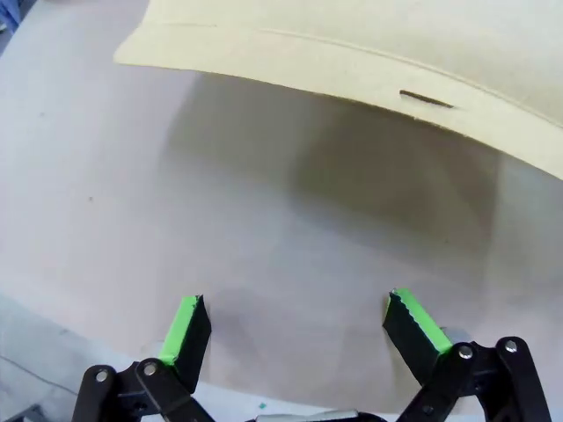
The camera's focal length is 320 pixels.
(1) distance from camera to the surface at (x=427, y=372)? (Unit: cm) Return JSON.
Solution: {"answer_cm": 9.4}
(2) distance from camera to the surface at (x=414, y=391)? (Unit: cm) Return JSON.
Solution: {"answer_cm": 13.1}
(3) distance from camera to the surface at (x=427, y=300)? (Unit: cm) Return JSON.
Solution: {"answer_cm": 14.0}
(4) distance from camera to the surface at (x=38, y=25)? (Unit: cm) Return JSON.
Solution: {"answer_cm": 21.0}
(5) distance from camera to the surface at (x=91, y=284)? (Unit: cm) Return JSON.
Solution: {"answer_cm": 15.3}
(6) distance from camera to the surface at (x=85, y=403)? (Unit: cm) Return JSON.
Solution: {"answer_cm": 6.9}
